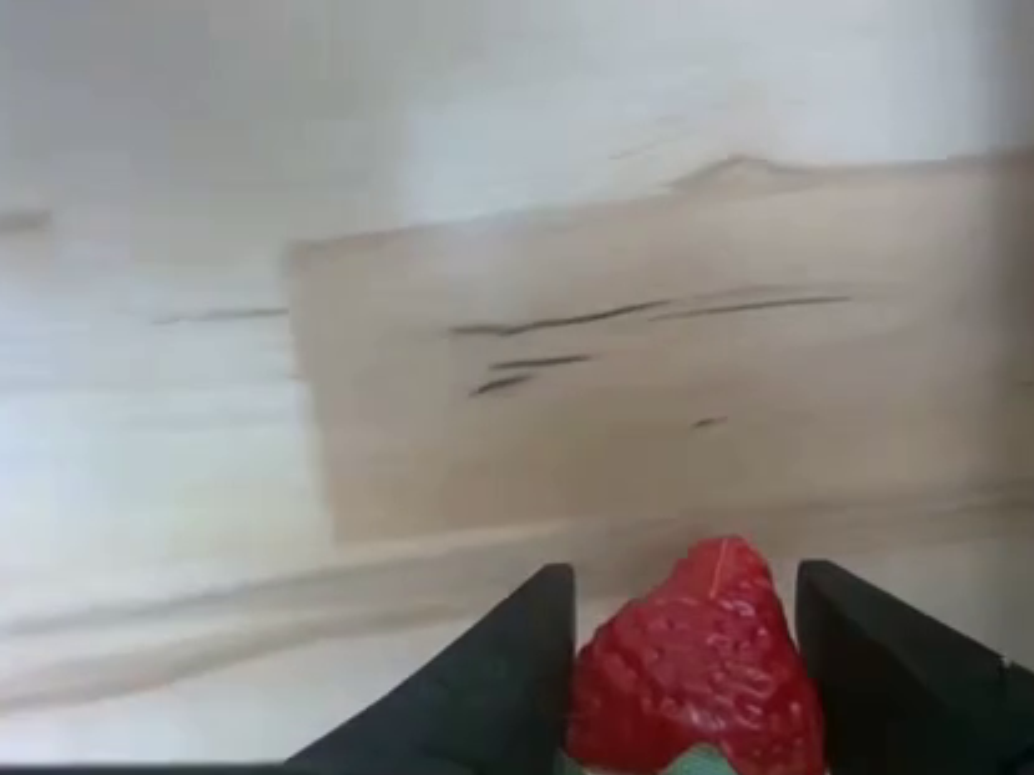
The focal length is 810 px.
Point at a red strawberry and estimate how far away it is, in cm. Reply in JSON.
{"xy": [693, 681], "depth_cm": 8.6}
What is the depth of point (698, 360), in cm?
11.0
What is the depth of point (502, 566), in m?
0.115
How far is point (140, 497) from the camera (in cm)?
11.4
